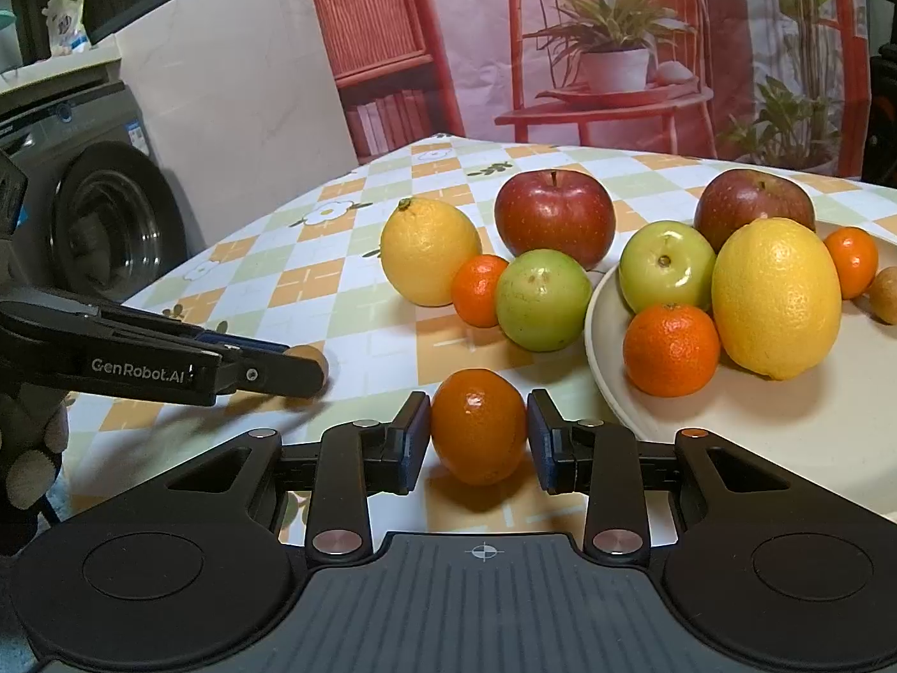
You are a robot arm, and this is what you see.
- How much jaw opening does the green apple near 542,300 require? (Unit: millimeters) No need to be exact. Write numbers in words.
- forty-two millimetres
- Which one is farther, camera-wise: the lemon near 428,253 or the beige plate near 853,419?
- the lemon
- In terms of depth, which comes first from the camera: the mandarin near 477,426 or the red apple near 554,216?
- the mandarin
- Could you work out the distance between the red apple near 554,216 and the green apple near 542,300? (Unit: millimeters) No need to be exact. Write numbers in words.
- sixty-six millimetres
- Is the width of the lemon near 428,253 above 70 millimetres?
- no
